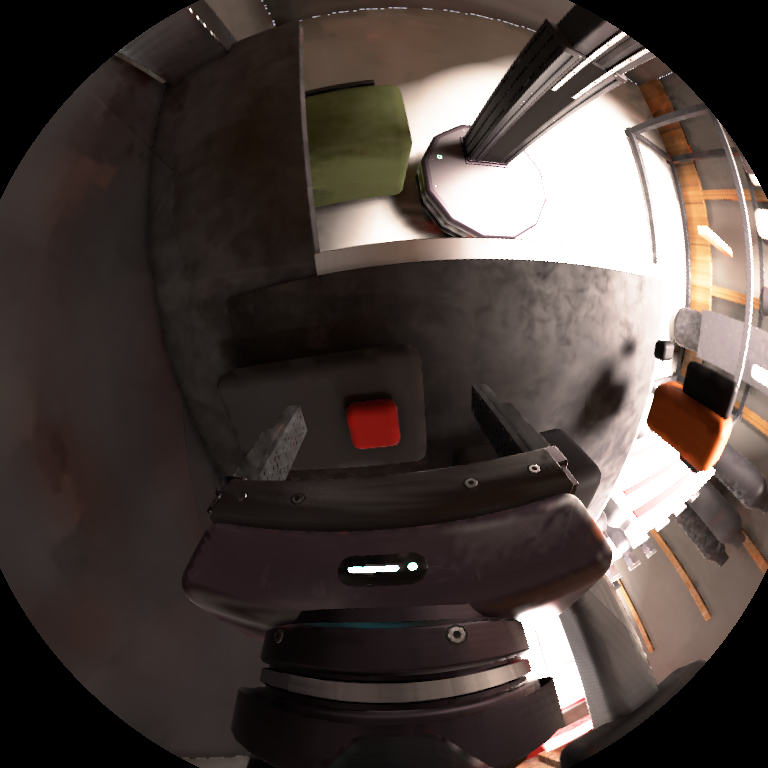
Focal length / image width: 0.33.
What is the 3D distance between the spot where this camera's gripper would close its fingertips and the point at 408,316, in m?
0.182

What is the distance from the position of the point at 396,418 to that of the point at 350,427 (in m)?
0.050

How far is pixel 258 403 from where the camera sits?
0.283 metres

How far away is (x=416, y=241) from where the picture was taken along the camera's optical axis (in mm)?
283

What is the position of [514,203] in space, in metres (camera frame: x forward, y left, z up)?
(0.714, -0.493, 0.682)

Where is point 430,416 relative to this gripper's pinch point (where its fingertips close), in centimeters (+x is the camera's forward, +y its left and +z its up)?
(20.3, -6.6, -3.1)

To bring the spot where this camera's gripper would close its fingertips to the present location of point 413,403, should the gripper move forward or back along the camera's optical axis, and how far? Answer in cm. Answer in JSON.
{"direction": "forward", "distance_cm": 12.0}

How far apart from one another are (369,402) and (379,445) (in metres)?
0.050

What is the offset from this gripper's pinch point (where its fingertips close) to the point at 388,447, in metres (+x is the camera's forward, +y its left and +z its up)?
(0.142, -0.004, -0.061)

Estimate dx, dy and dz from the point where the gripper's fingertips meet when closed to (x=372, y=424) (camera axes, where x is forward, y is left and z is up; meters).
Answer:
(0.104, 0.014, -0.026)

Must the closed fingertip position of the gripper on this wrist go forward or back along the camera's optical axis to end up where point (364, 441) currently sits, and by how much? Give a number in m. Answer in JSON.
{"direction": "forward", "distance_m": 0.113}

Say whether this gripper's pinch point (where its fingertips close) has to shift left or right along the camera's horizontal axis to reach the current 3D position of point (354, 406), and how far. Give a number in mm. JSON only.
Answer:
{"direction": "left", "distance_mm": 33}

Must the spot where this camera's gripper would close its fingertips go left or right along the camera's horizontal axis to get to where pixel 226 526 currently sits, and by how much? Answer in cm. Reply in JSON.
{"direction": "left", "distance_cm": 4.7}

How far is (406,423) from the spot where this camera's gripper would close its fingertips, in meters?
0.135

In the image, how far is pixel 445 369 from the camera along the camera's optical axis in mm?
338

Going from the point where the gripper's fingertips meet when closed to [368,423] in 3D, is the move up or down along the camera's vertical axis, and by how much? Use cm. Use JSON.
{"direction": "down", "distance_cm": 2.5}

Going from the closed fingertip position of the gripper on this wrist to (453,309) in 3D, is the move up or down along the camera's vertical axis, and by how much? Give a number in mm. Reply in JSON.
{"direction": "up", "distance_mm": 110}

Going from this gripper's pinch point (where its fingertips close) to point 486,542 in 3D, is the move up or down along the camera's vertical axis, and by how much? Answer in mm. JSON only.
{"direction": "down", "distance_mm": 19}

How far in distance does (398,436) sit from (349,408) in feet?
0.204

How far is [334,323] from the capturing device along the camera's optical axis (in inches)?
12.39
